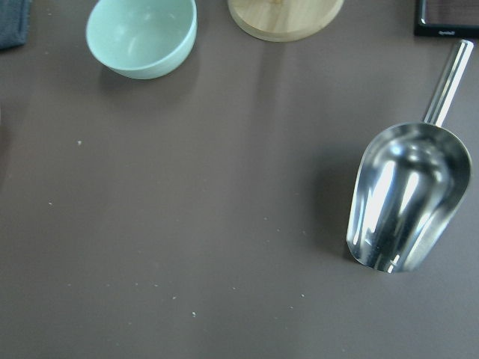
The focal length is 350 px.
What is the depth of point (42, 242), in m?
0.381
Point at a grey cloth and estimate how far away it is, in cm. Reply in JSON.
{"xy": [13, 10], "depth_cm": 46.4}
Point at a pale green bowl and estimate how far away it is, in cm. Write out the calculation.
Pixel: (142, 39)
Edge pixels: (86, 39), (194, 39)
Size in pixels = 194 − 86 = 108 px
Real size ≈ 12.7 cm
Distance from the camera = focal length × real size / size in pixels = 350 × 12.7 / 108 = 41.2 cm
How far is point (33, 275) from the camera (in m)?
0.373
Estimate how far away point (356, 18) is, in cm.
40.6
